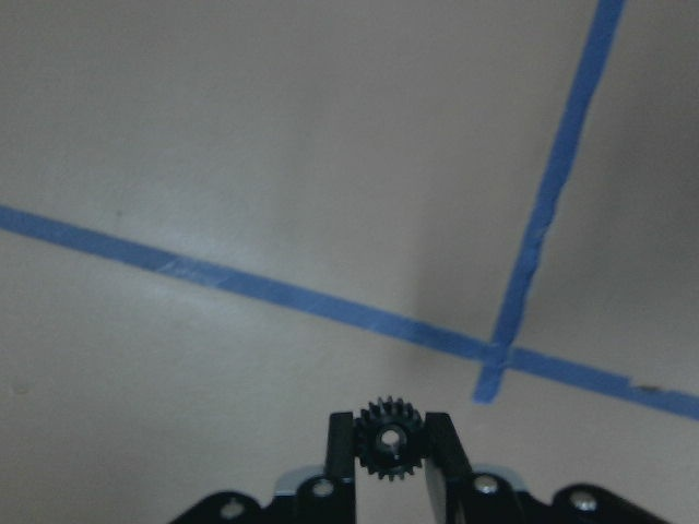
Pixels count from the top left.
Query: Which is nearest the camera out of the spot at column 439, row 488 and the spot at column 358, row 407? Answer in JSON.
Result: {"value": "spot at column 439, row 488"}
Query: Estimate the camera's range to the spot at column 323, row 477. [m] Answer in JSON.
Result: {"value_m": 0.118}
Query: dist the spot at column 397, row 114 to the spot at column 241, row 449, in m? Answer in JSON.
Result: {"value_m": 0.153}
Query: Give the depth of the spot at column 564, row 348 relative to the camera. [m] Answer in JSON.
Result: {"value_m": 0.205}
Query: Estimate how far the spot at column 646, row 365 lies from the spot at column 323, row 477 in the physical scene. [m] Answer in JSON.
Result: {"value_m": 0.152}
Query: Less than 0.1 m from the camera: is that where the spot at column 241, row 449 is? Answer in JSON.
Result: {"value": false}
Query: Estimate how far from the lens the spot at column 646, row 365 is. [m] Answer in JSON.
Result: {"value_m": 0.204}
